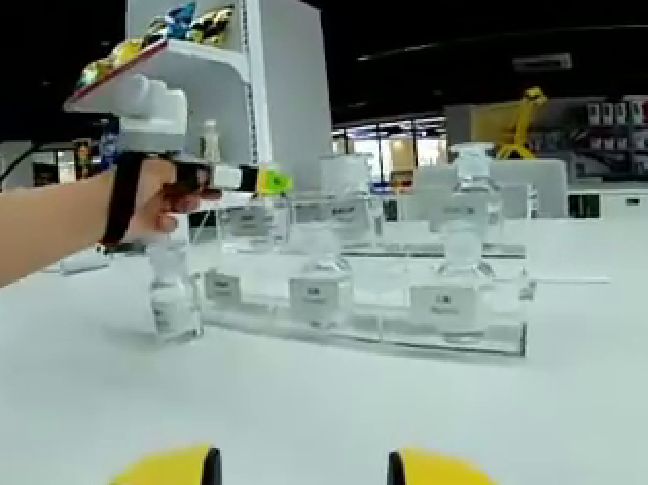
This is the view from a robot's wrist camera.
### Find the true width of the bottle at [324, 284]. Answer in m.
0.048 metres

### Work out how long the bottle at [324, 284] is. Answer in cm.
9.1 centimetres

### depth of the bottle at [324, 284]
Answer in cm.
36.3 centimetres

